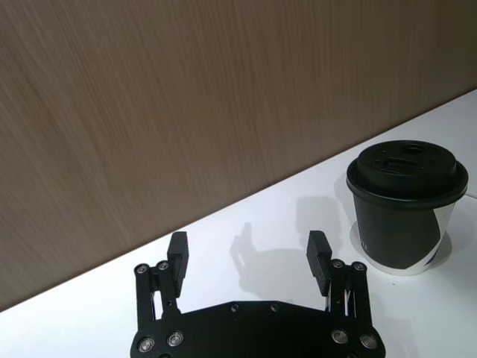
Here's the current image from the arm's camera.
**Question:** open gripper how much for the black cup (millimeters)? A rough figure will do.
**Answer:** 86mm

